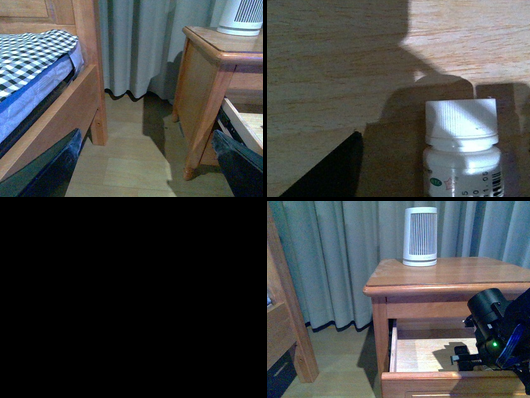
What distance lies between the medicine bottle at (462,178) and the tips of the gripper?
[A] 1.3 inches
[B] 0.8 inches
[C] 2.2 inches
[B]
